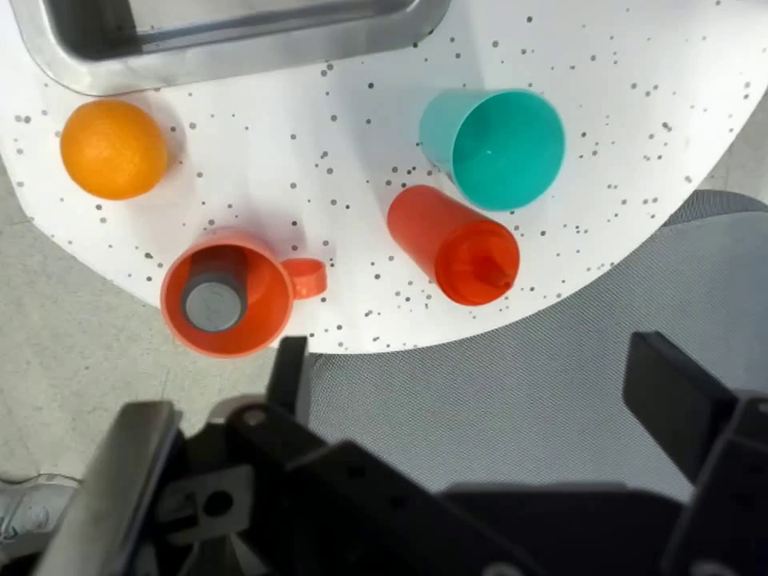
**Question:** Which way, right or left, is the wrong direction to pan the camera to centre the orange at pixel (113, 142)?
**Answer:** Right

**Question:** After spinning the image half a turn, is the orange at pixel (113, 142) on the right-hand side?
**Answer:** Yes

